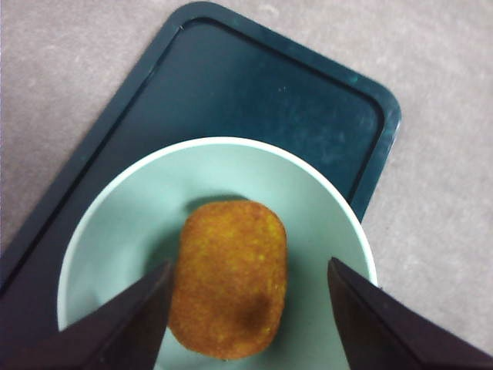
The Euclidean distance from the gripper fingertips to the brown oval fruit at <229, 287> is 2.8 cm.
Right now, the plate at <308, 223> is 5.2 cm from the gripper tips.
The depth at the teal-green bowl at <116, 240> is 15.7 cm.
Centering the tool tip on the teal-green bowl at <116, 240> calls for a sideways translation of 6.1 cm left.
